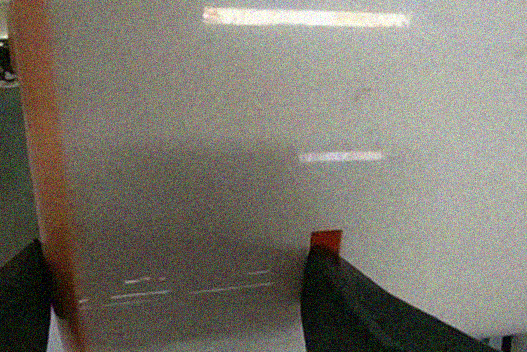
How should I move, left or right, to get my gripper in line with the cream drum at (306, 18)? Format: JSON {"value": "right"}
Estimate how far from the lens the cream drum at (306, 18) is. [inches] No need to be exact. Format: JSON {"value_in": 4}
